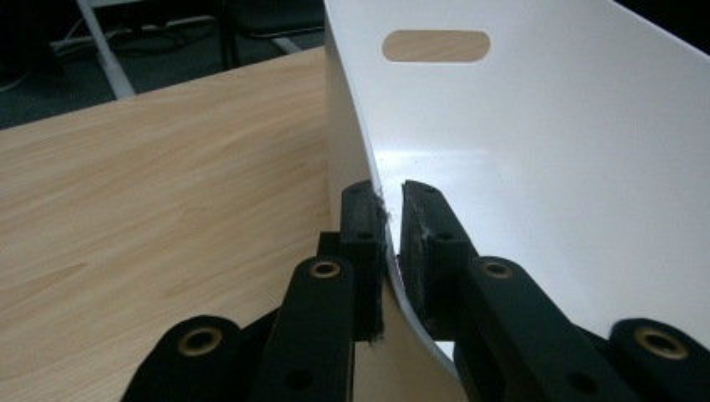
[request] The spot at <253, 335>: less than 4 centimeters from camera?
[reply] no
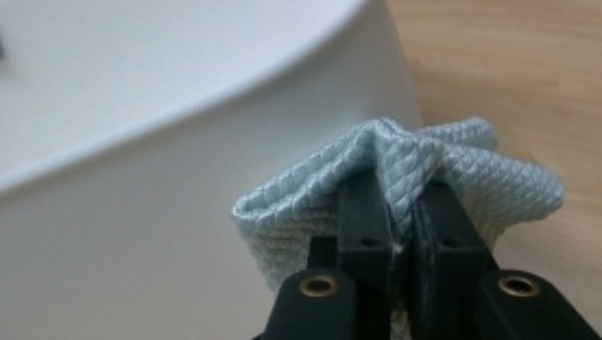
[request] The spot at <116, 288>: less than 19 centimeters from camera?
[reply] yes
